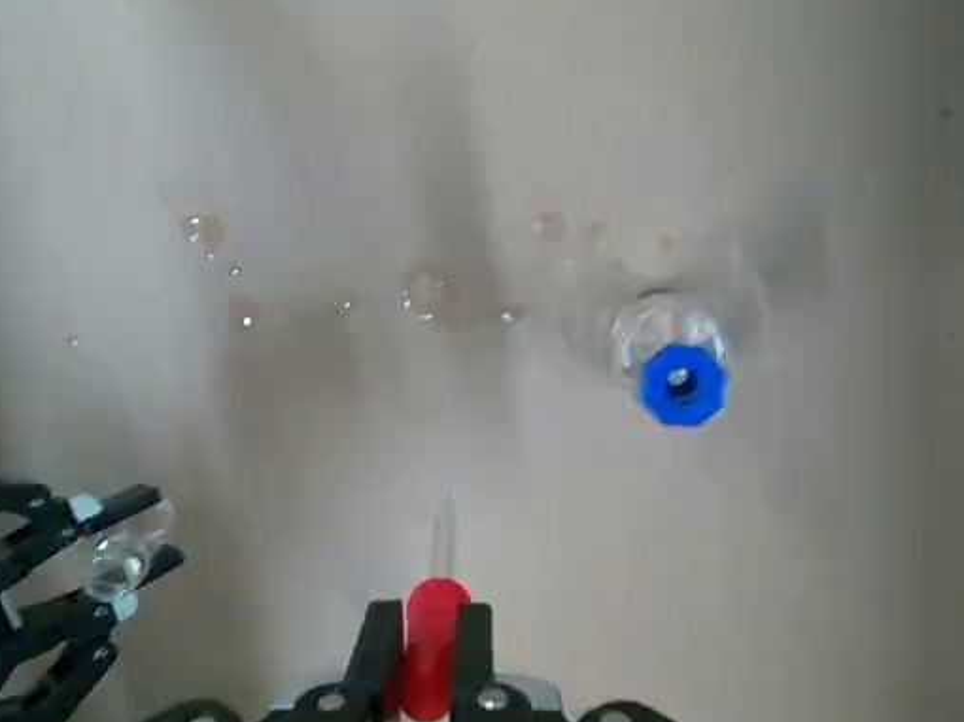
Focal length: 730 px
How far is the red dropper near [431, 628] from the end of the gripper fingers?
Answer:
0.9 cm
